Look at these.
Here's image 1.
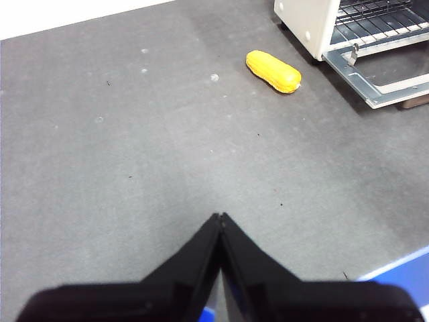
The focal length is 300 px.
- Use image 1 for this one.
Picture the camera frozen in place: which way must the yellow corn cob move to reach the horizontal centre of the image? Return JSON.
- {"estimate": "left"}
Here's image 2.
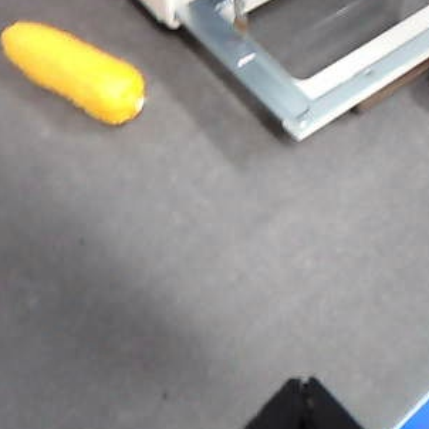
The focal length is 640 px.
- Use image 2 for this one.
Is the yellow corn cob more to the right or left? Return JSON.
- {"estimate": "left"}
